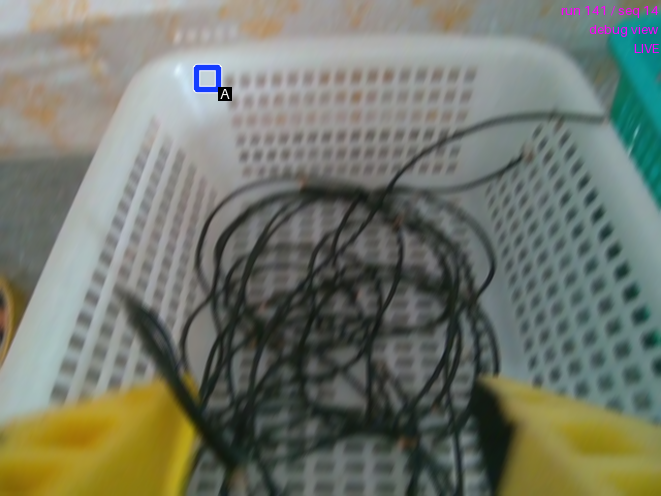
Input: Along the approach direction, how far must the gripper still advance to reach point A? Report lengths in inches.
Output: 8.3 inches
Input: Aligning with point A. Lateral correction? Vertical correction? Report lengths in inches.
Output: 3.2 inches left, then 2.3 inches up
